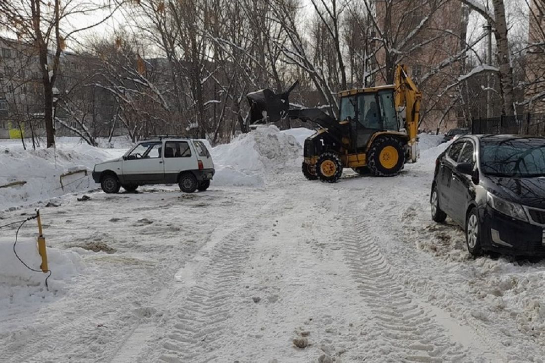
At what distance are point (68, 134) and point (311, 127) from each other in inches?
1487

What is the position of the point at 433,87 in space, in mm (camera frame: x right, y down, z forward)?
(12878, -7517, 32281)

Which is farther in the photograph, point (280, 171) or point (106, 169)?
point (280, 171)

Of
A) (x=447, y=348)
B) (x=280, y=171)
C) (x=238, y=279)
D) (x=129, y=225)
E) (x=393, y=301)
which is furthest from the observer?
(x=280, y=171)

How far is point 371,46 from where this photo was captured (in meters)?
28.7

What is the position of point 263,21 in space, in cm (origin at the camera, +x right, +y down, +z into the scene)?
(-62, -1152, 2902)

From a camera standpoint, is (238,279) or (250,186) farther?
(250,186)

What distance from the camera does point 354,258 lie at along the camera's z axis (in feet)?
20.2

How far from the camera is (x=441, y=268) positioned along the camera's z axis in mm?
5496

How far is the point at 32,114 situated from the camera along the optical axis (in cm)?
2233

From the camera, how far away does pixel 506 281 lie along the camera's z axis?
4695 millimetres

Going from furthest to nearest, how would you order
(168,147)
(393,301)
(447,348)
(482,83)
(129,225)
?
(482,83) → (168,147) → (129,225) → (393,301) → (447,348)

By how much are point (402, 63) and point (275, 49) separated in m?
10.1

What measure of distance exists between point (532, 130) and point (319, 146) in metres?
11.2

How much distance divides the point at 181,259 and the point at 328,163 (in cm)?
930

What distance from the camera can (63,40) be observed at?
11641mm

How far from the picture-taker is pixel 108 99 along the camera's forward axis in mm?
61688

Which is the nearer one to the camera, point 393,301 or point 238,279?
point 393,301

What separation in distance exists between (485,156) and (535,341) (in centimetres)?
351

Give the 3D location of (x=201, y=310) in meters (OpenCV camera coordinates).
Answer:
(-0.79, 1.44, 4.50)

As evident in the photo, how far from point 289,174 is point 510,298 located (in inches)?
561

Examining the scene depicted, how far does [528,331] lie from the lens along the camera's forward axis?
148 inches

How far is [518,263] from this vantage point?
524cm
